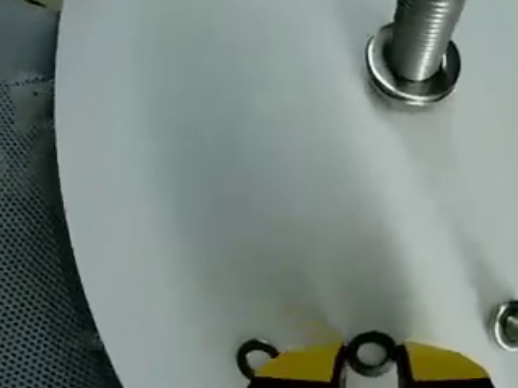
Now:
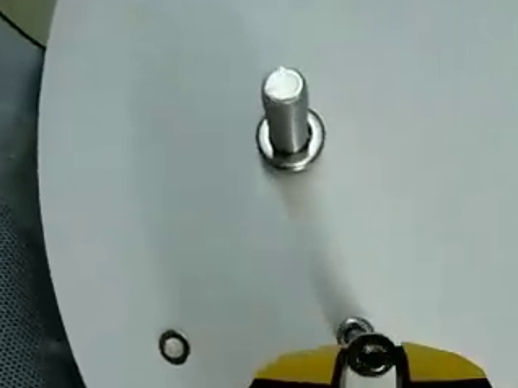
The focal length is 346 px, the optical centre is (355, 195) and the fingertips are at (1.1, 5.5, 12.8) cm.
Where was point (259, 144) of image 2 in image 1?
[371, 70]
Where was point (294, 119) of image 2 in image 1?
[432, 31]
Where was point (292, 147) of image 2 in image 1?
[423, 73]
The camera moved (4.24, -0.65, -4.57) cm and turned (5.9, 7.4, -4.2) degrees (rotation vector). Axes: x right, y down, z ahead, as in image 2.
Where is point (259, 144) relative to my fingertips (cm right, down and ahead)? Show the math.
Match in image 1: (371, 70)
Lens distortion: small
Without the rotation = (371, 70) rotated by (-5.9, -7.4, 4.2) degrees = (334, 109)
Parallax in x = 334 - 259 = 75 px
Pixels from centre = 334 - 355 = -21 px
Depth = (focal length · move right - pixels from centre · move ahead) / parallax = (346 · 4.24 - (-21) · (-4.57)) / 75 = (1467.04 - 95.97) / 75 = 1371.07 / 75 = 18.3 cm
Right of the camera ≈ -5.3 cm
Down from the camera ≈ -2.8 cm
From the fingertips = (right, down, depth) - fingertips = (-5.3, -2.8, 18.3) - (1.1, 5.5, 12.8) = (-6.4, -8.3, 5.5) cm
Is that point where the fingertips would close? no
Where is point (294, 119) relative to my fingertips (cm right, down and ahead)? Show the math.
Match in image 1: (432, 31)
Lens distortion: too large to triangulate
Estimated depth ≈ 14.2 cm
Right of the camera = (x - centre x) · depth / focal length = (294 - 355) · 14.2 / 346 = -2.5 cm
Down from the camera = (y - centre y) · depth / focal length = (119 - 195) · 14.2 / 346 = -3.1 cm
From the fingertips = (right, down, depth) - fingertips = (-2.5, -3.1, 14.2) - (1.1, 5.5, 12.8) = (-3.6, -8.6, 1.4) cm
Is that point where the fingertips would close? no
